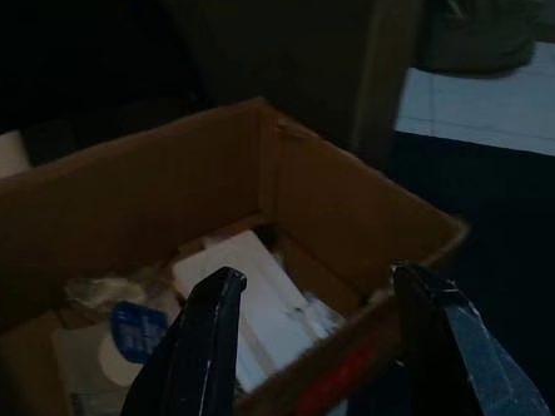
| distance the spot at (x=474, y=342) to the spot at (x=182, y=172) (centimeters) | 54.1 |
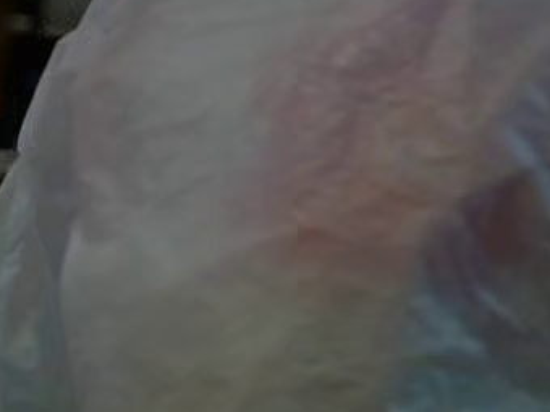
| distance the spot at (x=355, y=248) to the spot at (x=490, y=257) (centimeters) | 2.4 |
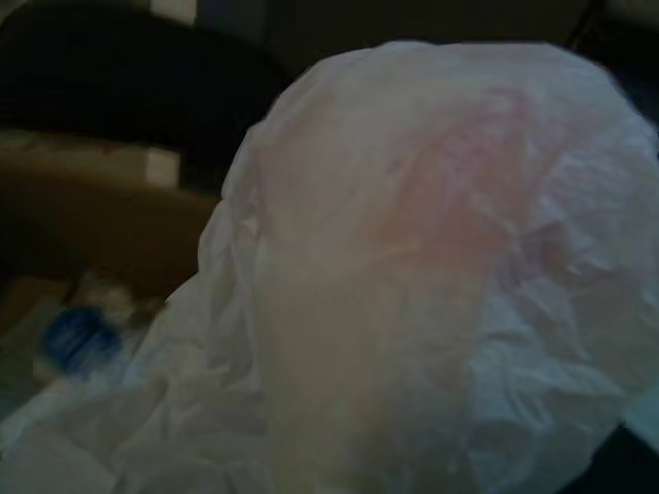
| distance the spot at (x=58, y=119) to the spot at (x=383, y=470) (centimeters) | 58.7 |
